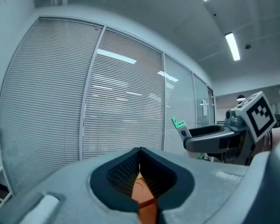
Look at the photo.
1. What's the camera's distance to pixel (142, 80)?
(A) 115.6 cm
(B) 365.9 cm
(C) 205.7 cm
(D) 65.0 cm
A
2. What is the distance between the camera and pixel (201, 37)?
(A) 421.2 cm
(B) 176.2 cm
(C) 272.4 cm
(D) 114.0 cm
B
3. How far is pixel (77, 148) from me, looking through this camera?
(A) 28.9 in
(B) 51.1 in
A
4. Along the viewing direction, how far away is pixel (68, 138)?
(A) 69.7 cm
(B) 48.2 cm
A
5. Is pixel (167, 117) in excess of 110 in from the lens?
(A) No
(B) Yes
A
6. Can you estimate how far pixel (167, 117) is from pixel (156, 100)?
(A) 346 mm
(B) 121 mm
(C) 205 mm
A
